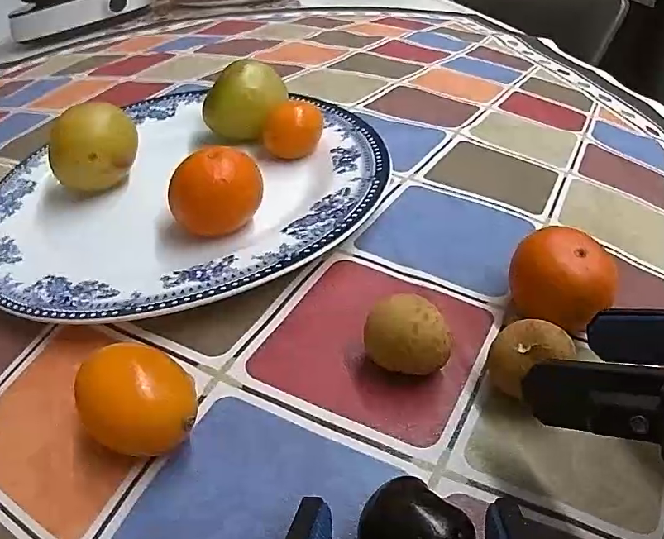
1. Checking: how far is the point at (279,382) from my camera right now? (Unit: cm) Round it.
The depth is 16 cm.
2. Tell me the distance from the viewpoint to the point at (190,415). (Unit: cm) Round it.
Roughly 13 cm from the viewpoint.
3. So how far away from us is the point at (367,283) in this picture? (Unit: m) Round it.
Around 0.20 m.
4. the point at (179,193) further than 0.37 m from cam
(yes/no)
no
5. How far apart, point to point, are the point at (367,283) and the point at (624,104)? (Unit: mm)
Just about 415 mm.
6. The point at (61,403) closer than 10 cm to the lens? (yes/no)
no
